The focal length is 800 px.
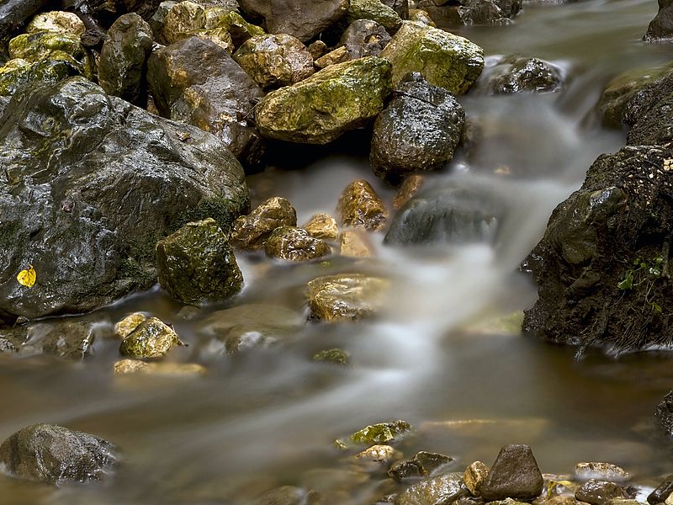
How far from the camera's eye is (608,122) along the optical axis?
8.23 meters

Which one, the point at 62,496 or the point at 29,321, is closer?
the point at 62,496

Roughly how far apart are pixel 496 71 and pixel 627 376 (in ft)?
18.7

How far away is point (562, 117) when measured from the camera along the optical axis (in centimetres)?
879

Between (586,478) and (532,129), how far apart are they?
18.4ft

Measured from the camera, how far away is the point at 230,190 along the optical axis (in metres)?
7.88

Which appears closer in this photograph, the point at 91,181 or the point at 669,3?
the point at 91,181

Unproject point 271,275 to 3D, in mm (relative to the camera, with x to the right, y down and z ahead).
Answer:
(-583, 207, 7176)

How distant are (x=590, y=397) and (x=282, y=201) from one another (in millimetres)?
3993

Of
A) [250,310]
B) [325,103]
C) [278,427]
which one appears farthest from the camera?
[325,103]

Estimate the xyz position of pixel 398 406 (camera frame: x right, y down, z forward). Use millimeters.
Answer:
(386, 964, 4988)

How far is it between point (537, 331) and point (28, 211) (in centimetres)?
436

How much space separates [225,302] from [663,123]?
3.70 metres

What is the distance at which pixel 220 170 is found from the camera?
26.3 feet

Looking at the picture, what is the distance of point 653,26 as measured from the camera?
10.1 m

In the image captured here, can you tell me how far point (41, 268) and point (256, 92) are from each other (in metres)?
3.71

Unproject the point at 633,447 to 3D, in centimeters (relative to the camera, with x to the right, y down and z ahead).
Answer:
(153, 100, 409)

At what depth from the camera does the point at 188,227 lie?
6676 mm

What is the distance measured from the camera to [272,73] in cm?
976

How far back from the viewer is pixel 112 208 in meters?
7.09

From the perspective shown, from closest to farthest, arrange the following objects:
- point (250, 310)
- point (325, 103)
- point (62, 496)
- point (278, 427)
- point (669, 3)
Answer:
point (62, 496) → point (278, 427) → point (250, 310) → point (325, 103) → point (669, 3)

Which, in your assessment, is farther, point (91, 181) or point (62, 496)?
point (91, 181)

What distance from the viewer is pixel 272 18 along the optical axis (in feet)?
36.1
